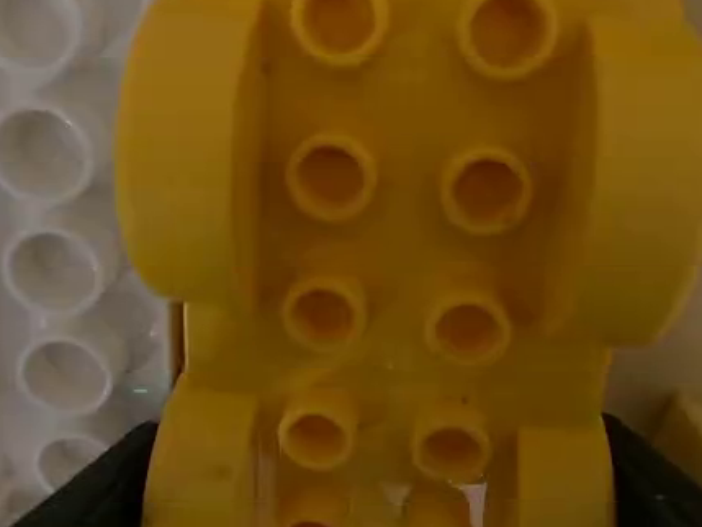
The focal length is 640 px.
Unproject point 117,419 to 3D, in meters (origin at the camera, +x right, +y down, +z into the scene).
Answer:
(-0.035, 0.023, 0.098)

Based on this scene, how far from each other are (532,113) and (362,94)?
1.7cm

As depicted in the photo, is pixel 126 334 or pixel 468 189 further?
pixel 126 334

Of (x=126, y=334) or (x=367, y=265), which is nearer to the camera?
(x=367, y=265)

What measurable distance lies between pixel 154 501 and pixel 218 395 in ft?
0.044

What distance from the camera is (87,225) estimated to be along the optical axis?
8.5 cm

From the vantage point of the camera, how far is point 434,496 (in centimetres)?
8.3

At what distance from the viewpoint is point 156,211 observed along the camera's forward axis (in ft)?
0.197

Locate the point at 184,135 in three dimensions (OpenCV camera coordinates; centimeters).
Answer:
(-1.5, -1.2, 5.8)

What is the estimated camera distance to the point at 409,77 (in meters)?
0.064

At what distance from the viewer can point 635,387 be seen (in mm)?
100

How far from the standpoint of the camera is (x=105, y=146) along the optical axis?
0.265 ft

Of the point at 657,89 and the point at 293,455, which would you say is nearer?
the point at 657,89

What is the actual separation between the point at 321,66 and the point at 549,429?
49mm

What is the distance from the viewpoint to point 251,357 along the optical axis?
3.03 inches

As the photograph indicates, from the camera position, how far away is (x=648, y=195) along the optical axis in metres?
0.055

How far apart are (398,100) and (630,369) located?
0.062 metres
